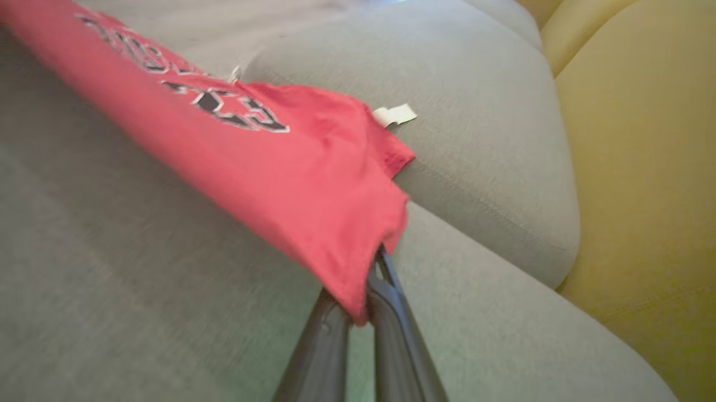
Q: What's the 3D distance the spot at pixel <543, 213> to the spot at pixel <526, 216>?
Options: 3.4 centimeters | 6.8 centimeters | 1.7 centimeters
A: 3.4 centimeters
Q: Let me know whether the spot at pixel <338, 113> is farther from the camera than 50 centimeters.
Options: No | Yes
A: No
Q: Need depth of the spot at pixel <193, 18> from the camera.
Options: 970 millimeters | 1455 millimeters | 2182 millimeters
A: 970 millimeters
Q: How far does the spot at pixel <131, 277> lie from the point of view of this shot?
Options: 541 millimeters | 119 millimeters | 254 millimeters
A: 119 millimeters
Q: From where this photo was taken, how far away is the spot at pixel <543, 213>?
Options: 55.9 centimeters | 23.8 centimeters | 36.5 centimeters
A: 36.5 centimeters
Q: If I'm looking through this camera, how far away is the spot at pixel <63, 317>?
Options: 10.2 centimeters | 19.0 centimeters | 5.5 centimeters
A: 10.2 centimeters
